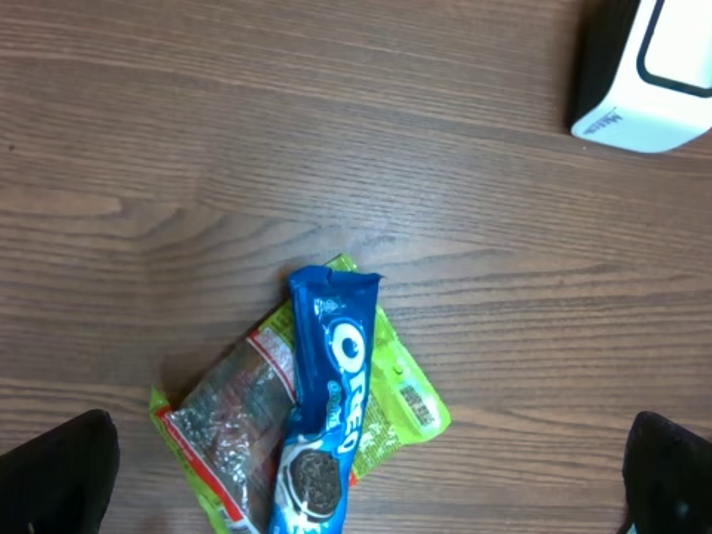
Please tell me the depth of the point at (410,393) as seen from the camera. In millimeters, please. Close to 333 mm.
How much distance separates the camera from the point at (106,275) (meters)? Close to 0.318 m.
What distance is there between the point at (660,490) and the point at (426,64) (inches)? The distance is about 13.4 in.
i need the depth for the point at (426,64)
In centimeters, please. I'd say 35.9 cm.
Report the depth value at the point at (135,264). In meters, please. It's 0.322 m away.
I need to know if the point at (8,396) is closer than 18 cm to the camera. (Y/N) N
